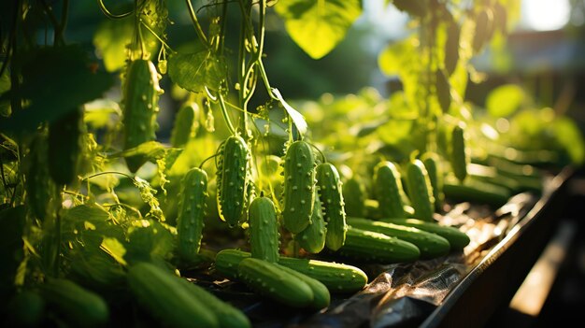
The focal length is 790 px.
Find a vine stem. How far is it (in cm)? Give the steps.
Position in the image: (225, 114)
Opposite edges: (218, 92), (233, 134)
Span in pixels = sqrt((233 - 218)^2 + (134 - 92)^2) = 45 px
True span ≈ 4.1 cm
Depth = focal length * true span / span in pixels = 790 * 4.1 / 45 = 72.0 cm
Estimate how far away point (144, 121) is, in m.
0.67
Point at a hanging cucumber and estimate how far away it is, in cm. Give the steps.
Position in the image: (139, 108)
Opposite edges: (135, 171), (143, 59)
Span in pixels = sqrt((143 - 135)^2 + (171 - 59)^2) = 112 px
True span ≈ 9.5 cm
Depth = focal length * true span / span in pixels = 790 * 9.5 / 112 = 67.0 cm
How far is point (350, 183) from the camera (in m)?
0.96
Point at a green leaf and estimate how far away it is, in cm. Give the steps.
Position in the image: (197, 71)
Opposite edges: (168, 68), (226, 73)
Span in pixels = sqrt((226 - 168)^2 + (73 - 68)^2) = 58 px
True span ≈ 5.4 cm
Depth = focal length * true span / span in pixels = 790 * 5.4 / 58 = 73.6 cm
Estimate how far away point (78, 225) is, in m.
0.71
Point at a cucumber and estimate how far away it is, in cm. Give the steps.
Position in the image: (301, 265)
Opposite edges: (215, 260), (366, 278)
Span in pixels = sqrt((366 - 215)^2 + (278 - 260)^2) = 152 px
True span ≈ 14.2 cm
Depth = focal length * true span / span in pixels = 790 * 14.2 / 152 = 73.8 cm
